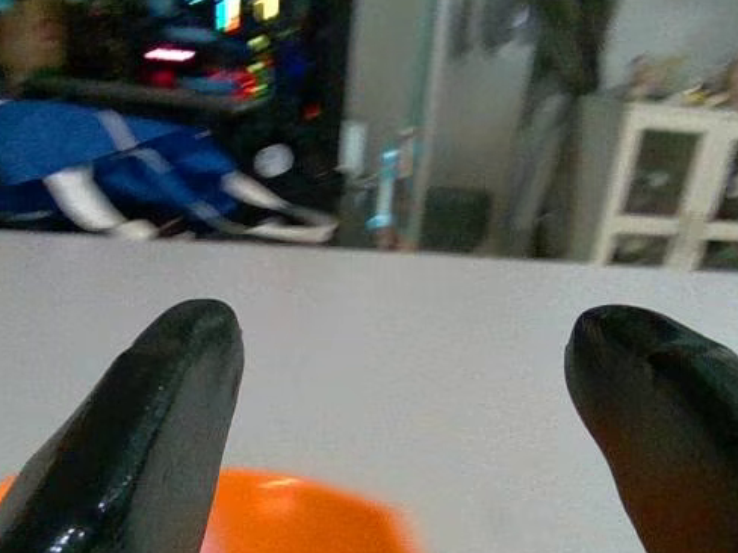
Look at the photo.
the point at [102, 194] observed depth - 78 centimetres.
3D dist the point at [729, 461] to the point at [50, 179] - 81 centimetres.
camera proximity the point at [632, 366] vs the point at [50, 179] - The point at [632, 366].
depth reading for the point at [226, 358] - 9 centimetres.
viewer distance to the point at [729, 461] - 7 centimetres.
